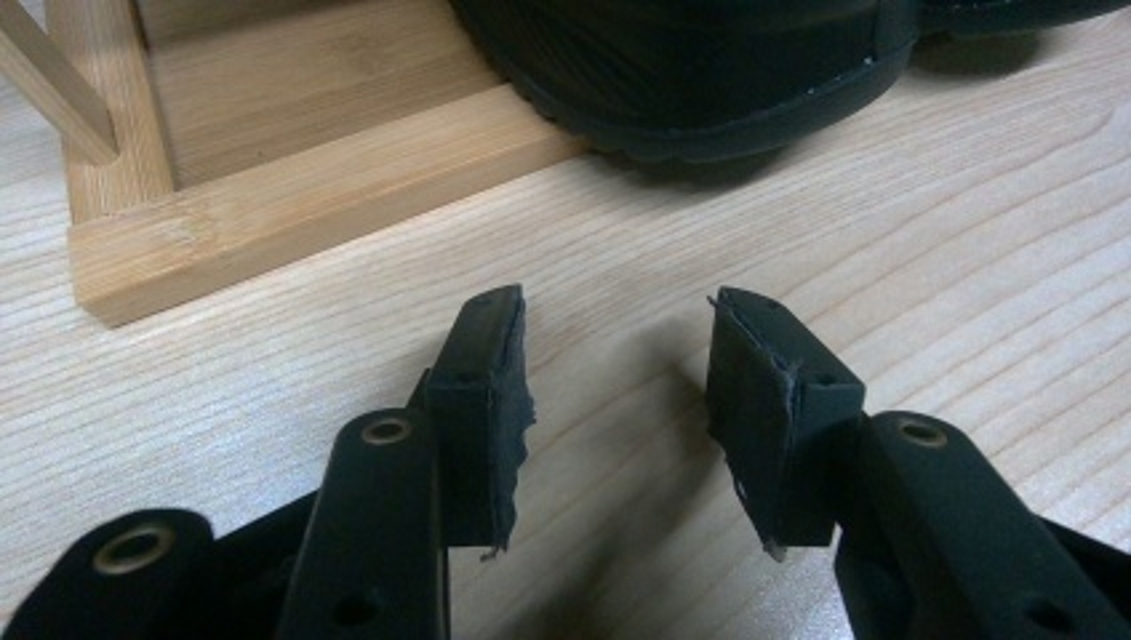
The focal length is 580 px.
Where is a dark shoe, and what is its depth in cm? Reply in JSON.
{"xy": [697, 81], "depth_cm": 10.1}
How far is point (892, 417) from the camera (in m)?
0.069
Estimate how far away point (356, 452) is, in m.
0.066
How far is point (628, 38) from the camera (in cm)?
10.1
